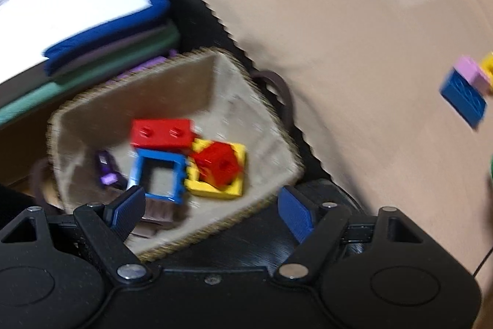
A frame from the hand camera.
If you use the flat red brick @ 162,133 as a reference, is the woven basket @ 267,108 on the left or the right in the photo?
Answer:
right
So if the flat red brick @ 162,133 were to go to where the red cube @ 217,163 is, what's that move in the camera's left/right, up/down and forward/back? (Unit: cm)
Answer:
6.4 centimetres to the right, 3.0 centimetres down, 3.1 centimetres back
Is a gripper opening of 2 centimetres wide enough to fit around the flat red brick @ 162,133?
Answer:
no
